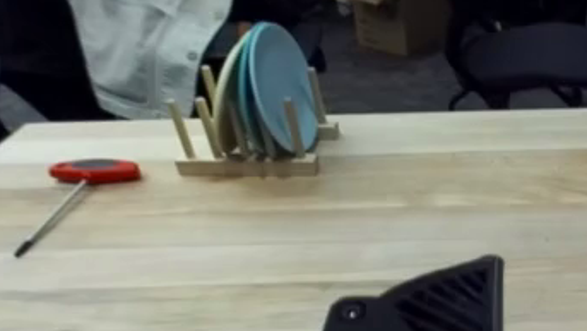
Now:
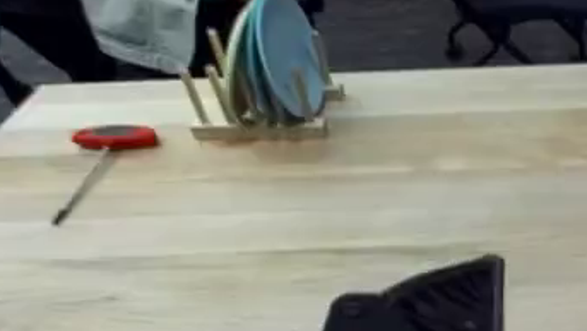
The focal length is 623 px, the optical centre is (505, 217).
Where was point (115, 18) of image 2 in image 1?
[117, 75]
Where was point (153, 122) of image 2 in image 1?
[136, 157]
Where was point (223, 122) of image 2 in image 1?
[210, 157]
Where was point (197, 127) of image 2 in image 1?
[182, 161]
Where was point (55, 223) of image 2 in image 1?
[17, 255]
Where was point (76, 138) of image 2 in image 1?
[52, 171]
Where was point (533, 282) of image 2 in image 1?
[533, 318]
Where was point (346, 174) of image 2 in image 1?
[335, 208]
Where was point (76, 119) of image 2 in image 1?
[56, 154]
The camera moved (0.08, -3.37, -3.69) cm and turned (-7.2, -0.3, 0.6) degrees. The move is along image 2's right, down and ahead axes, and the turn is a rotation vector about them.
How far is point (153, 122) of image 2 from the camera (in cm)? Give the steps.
Same point in image 1: (136, 157)
Lens distortion: small
Corrected for the turn = (136, 157) rotated by (7.2, 0.3, -0.6) degrees = (132, 81)
Disparity in y = 81 − 122 = -41 px
Pixels from centre = 81 − 217 = -136 px
Depth = (focal length × move down − pixels from centre × move ahead) ÷ disparity = (623 × (-3.37) − (-136) × (-3.69)) ÷ (-41) = (-2099.51 − 501.84) ÷ (-41) = -2601.35 ÷ (-41) = 63.4 cm
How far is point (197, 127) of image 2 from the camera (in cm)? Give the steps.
Same point in image 1: (182, 161)
Lens distortion: small
Corrected for the turn = (182, 161) rotated by (7.2, 0.3, -0.6) degrees = (179, 84)
Disparity in y = 84 − 127 = -43 px
Pixels from centre = 84 − 217 = -133 px
Depth = (focal length × move down − pixels from centre × move ahead) ÷ disparity = (623 × (-3.37) − (-133) × (-3.69)) ÷ (-43) = (-2099.51 − 490.77) ÷ (-43) = -2590.28 ÷ (-43) = 60.2 cm
